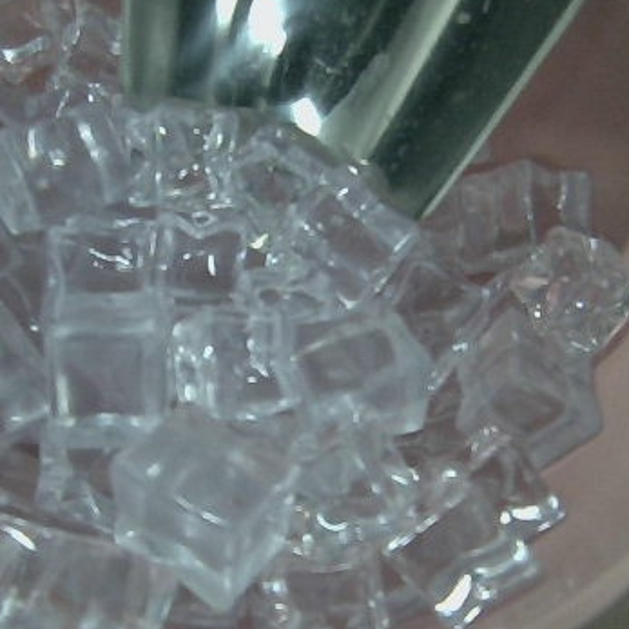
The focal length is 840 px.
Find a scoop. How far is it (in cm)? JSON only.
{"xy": [388, 38], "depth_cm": 16.6}
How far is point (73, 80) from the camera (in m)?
0.201
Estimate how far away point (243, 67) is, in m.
0.182
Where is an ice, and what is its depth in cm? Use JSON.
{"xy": [202, 488], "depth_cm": 14.0}
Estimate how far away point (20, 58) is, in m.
0.201
